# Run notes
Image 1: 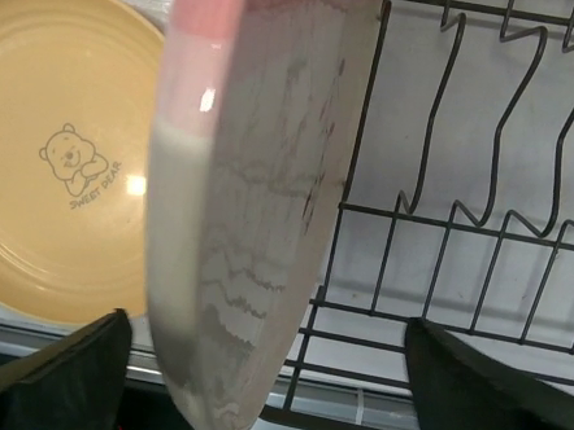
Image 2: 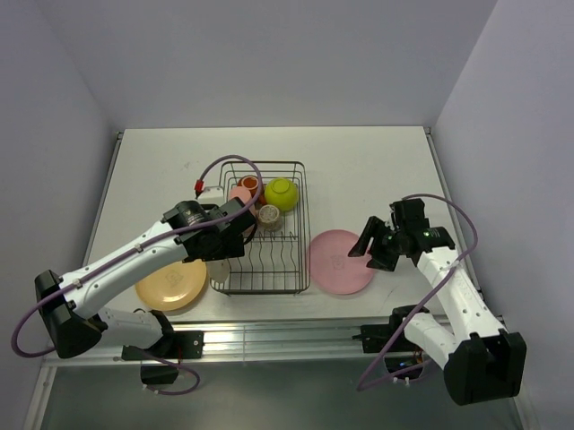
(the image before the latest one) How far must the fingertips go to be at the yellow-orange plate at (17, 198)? Approximately 245 mm
